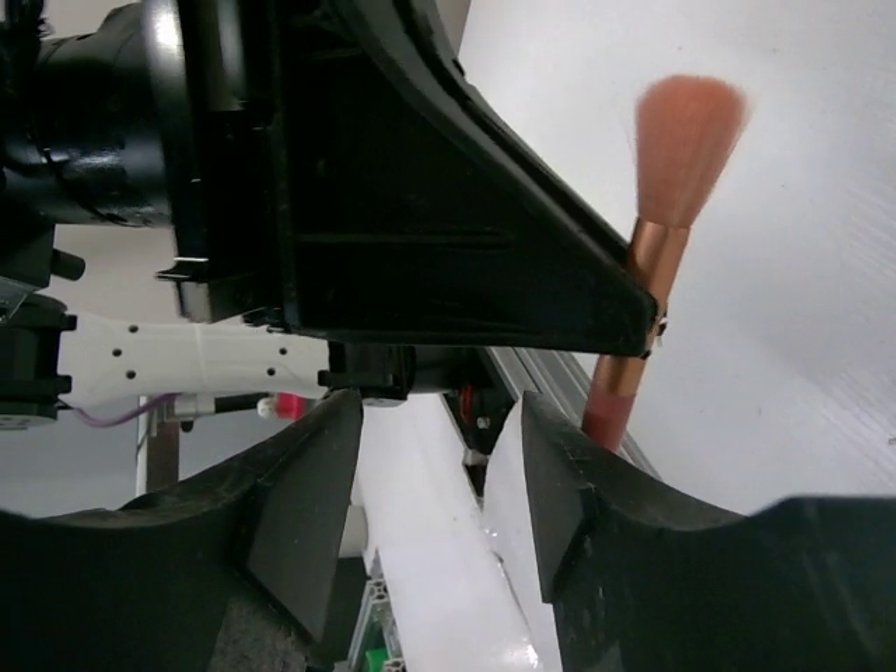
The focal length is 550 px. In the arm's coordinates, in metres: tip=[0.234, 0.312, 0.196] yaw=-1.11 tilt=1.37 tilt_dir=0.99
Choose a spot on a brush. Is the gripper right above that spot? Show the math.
Brush: pixel (689, 118)
Spot straight below the gripper: (860, 405)
Gap right in the picture: about 0.071 m, after correcting for the viewing angle (in raw pixels, the point is left of the landing spot)
Gap up in the picture: about 0.051 m
Picture right, in the arm's axes = (cos(yaw), sin(yaw)) = (cos(-1.11), sin(-1.11)) = (0.445, -0.896)
Picture up, in the arm's axes = (-sin(yaw), cos(yaw)) = (0.896, 0.445)
Move = gap right * picture right + gap up * picture up = 0.071 * (0.445, -0.896) + 0.051 * (0.896, 0.445) = (0.077, -0.041) m
Goal = tip + move = (0.234, 0.312) + (0.077, -0.041) = (0.311, 0.271) m
Distance to move = sqrt(0.077^2 + (-0.041)^2) = 0.087 m
Lined up (within 0.02 m)? 0.087 >= 0.02, so no
